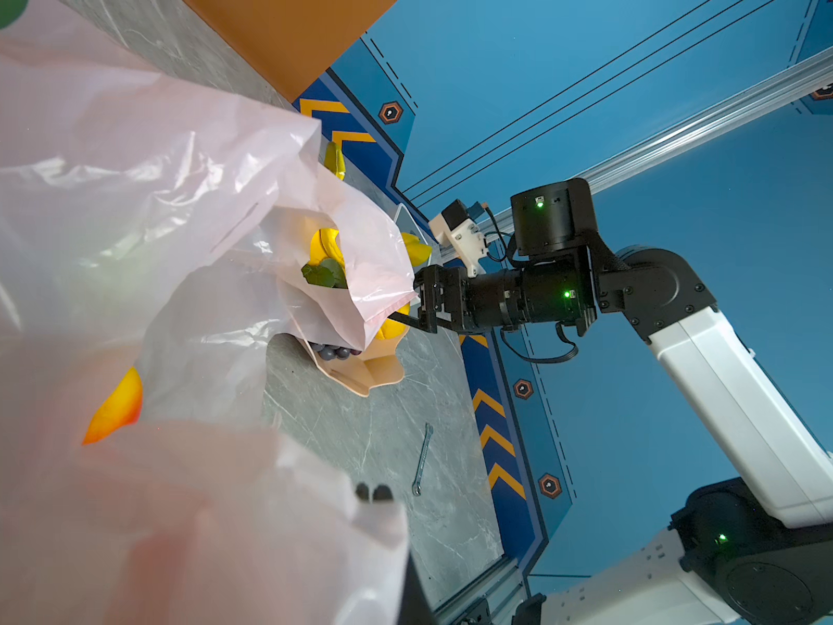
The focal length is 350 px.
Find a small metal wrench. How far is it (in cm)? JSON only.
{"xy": [429, 430], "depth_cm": 61.3}
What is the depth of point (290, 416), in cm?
37.6
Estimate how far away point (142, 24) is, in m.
0.386
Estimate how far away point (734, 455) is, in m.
0.297
